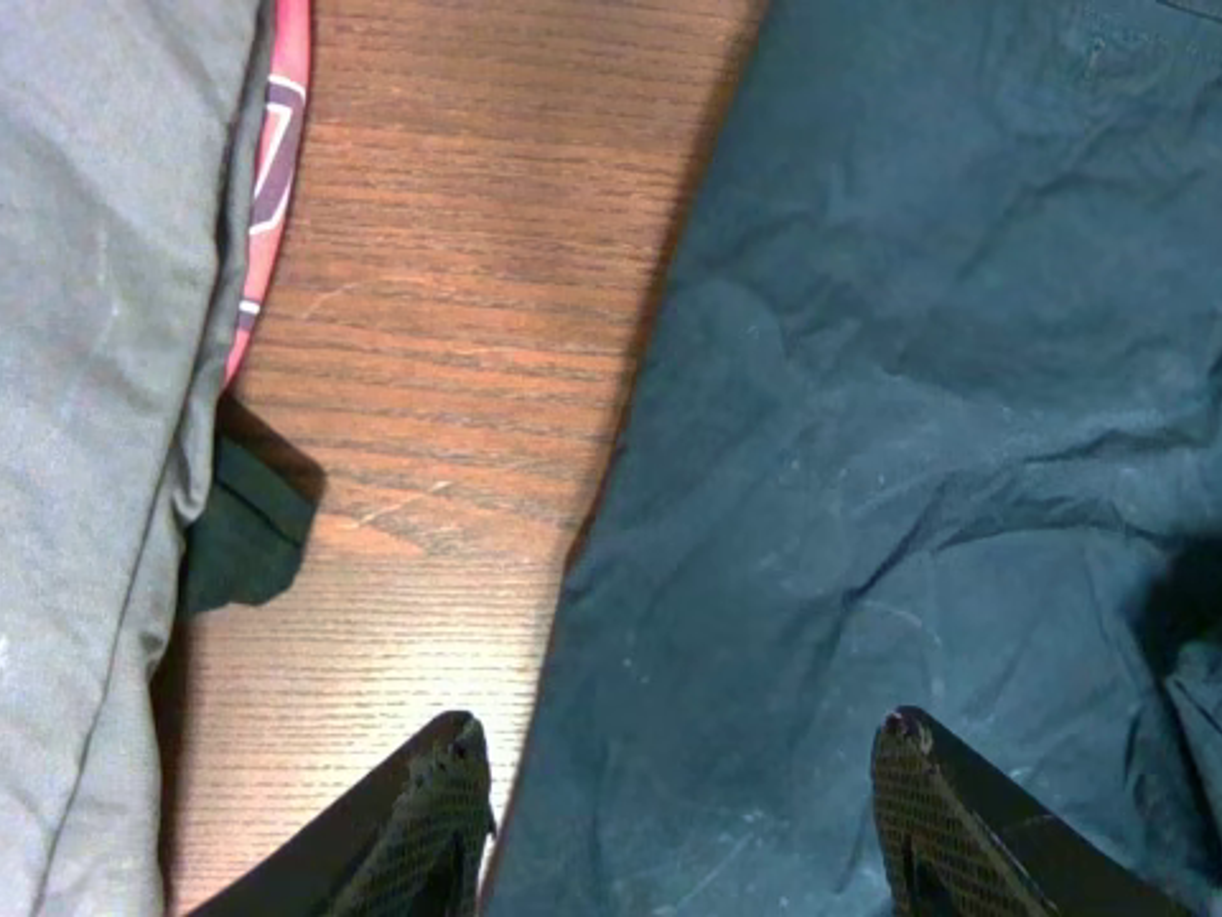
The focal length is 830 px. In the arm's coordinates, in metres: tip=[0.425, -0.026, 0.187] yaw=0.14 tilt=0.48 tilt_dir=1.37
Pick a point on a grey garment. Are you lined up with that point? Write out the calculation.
Grey garment: at (75, 370)
Spot straight below the gripper: (584, 552)
Error right in the picture ~ -0.143 m
Error up in the picture ~ 0.055 m
Picture right, in the arm's axes = (cos(yaw), sin(yaw)) = (cos(0.14), sin(0.14)) = (0.990, 0.140)
Picture up, in the arm's axes = (-sin(yaw), cos(yaw)) = (-0.140, 0.990)
Move = error right * picture right + error up * picture up = -0.143 * (0.990, 0.140) + 0.055 * (-0.140, 0.990) = (-0.149, 0.034) m
Goal = tip + move = (0.425, -0.026) + (-0.149, 0.034) = (0.276, 0.008) m
Length of the move = sqrt((-0.149)**2 + 0.034**2) = 0.153 m
Lined up (within 0.02 m)? 0.153 >= 0.02, so no
